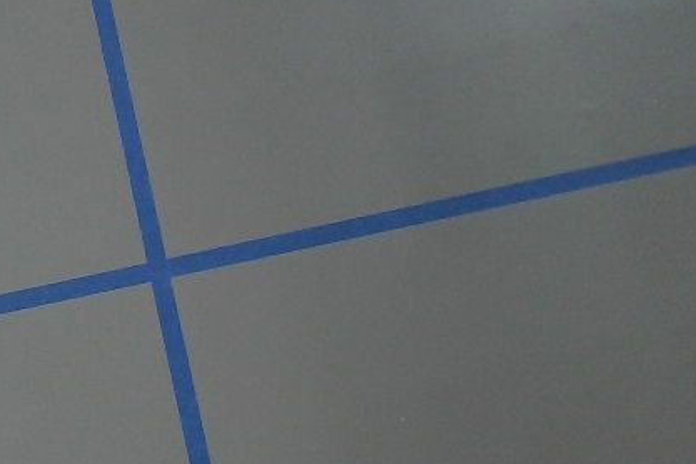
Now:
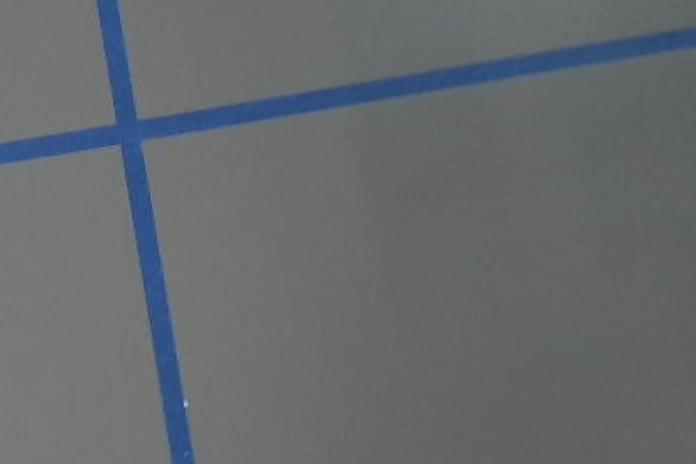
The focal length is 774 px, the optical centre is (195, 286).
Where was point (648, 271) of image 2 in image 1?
out of view
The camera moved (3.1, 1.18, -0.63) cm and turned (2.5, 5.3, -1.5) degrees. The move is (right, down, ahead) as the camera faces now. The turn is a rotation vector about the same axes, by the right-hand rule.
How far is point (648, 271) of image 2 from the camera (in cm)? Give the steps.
Match in image 1: out of view, so can't triangulate
Estimated depth ≈ 36.6 cm
